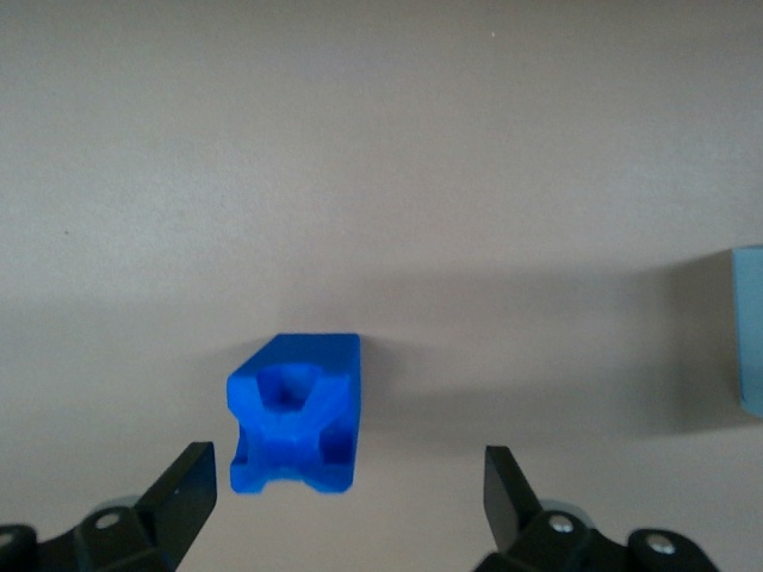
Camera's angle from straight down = 5°
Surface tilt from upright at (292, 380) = 51°
